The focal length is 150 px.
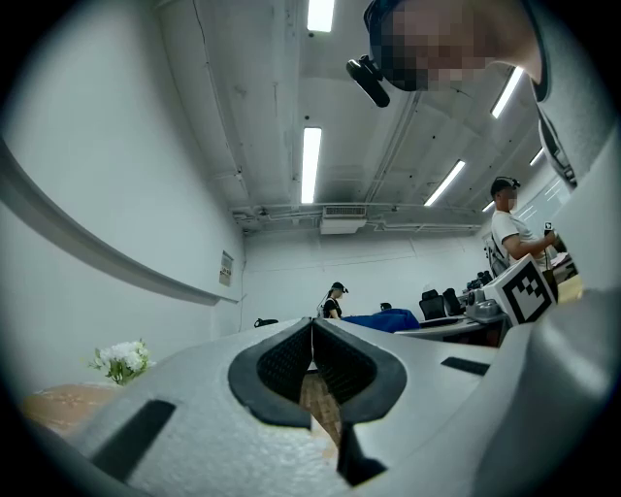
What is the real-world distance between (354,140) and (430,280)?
12.481 ft

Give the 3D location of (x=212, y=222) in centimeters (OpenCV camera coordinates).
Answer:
(-143.5, -33.3, 189.4)

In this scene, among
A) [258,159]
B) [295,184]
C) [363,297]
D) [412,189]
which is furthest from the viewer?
[412,189]

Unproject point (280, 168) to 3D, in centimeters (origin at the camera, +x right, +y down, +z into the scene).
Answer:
(-48.0, -127.1, 221.9)

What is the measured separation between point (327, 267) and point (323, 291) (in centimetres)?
54.4

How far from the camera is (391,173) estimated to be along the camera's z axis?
2817 millimetres

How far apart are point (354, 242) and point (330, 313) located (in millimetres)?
1989

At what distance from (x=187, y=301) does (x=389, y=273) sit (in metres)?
3.853

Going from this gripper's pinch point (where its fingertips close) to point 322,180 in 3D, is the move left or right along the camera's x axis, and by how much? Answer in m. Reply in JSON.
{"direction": "right", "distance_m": 0.234}

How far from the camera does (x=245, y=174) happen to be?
2123mm

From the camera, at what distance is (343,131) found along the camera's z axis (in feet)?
6.113

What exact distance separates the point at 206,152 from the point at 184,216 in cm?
98.0

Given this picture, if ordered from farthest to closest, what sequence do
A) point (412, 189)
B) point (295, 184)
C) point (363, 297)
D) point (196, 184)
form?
point (412, 189) → point (363, 297) → point (295, 184) → point (196, 184)

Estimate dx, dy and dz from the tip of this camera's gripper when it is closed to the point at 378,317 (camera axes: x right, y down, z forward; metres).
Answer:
(0.091, 0.051, 0.076)

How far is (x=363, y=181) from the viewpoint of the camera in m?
2.760

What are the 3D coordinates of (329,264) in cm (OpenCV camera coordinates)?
(43.0, 42.5, 321.2)

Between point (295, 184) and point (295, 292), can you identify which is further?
point (295, 292)

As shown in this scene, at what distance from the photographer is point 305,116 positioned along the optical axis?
1637mm

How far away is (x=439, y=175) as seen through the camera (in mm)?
2803

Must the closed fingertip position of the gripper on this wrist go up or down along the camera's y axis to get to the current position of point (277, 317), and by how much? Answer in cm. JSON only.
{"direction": "down", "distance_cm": 135.7}

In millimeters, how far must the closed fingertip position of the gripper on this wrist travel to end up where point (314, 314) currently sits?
2922

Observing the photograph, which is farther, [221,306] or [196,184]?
[221,306]

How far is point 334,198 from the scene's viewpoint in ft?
10.284

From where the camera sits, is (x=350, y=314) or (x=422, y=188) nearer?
(x=350, y=314)

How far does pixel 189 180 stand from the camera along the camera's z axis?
4.397 ft

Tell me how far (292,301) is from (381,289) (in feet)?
6.542

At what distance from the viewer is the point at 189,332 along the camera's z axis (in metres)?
1.301
